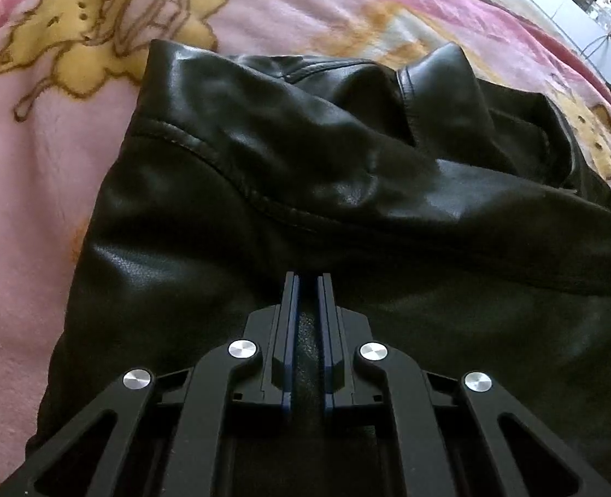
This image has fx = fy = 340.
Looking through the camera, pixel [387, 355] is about 7.9 centimetres away.
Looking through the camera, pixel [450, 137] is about 16.9 centimetres away.
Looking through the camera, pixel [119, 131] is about 14.1 centimetres away.
